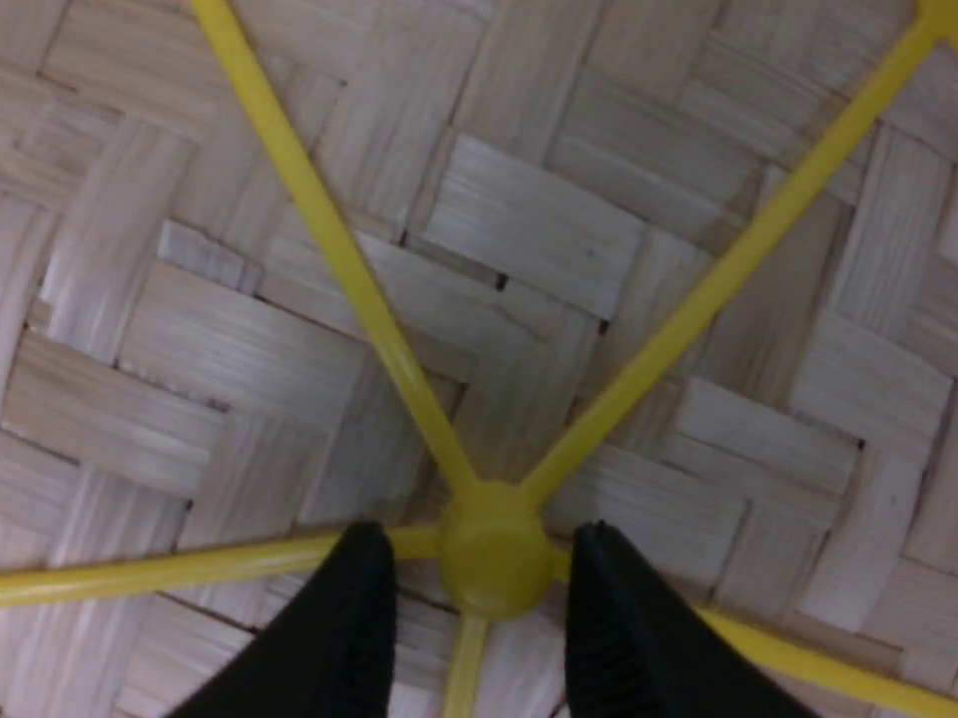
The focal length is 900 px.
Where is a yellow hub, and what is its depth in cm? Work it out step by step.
Location: (496, 551)
Edge pixels: (495, 482), (495, 619)
Size in the image = 619 - 482 = 137 px
Real size: about 1.7 cm
Distance from the camera = focal length * real size / size in the image = 900 * 1.7 / 137 = 11.2 cm
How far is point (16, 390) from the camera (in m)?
0.117
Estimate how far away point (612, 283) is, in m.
0.122
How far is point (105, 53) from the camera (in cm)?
11.6
